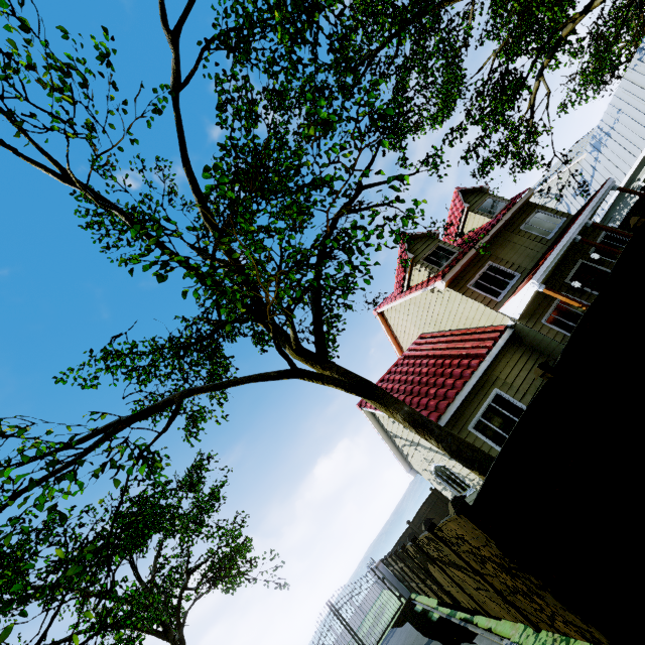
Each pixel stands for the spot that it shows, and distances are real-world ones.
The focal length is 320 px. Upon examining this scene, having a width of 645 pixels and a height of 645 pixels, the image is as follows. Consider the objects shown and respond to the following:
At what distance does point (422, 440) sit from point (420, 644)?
277 inches

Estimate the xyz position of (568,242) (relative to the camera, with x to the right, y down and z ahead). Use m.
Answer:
(9.07, -2.95, 11.88)

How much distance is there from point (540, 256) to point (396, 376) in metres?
8.30

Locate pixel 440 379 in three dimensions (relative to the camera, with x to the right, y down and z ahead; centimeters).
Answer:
(452, 217, 1230)

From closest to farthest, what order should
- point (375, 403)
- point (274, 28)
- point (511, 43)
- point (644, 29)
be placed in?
1. point (375, 403)
2. point (274, 28)
3. point (511, 43)
4. point (644, 29)

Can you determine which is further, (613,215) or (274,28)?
(613,215)

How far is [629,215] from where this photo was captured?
62.6 ft

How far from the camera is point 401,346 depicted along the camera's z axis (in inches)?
752

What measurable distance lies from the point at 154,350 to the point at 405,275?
1117 cm

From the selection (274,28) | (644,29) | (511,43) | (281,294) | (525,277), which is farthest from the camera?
(644,29)

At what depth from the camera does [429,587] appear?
40.7 ft

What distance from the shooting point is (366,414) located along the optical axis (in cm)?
1490

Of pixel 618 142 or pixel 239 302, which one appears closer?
pixel 239 302

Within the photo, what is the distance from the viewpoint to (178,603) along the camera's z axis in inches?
587

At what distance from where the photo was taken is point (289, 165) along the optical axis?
16.9 feet

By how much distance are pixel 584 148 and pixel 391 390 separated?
2819 cm

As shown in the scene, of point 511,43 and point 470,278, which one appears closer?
point 470,278

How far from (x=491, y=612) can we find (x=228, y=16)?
1637 centimetres

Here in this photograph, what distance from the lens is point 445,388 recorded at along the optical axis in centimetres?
1179

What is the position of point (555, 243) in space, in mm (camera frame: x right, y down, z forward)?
(9184, -3114, 12695)

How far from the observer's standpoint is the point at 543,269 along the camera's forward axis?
36.3 ft

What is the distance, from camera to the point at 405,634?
14.7m

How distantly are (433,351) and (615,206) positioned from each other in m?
19.8
